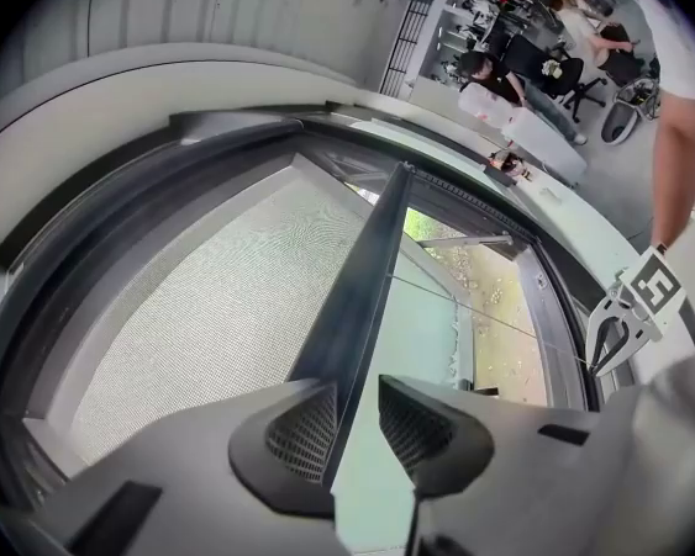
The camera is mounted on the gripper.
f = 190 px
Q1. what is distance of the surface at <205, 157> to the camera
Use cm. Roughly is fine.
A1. 25 centimetres, roughly.

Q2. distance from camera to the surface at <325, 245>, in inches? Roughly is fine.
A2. About 17 inches from the camera.

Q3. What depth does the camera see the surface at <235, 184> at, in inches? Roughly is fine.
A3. It's 14 inches away.

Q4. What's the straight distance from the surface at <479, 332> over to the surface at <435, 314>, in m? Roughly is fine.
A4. That's roughly 0.18 metres.

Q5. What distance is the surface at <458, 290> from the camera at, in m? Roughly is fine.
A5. Close to 0.62 metres.

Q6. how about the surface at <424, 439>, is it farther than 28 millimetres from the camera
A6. Yes.

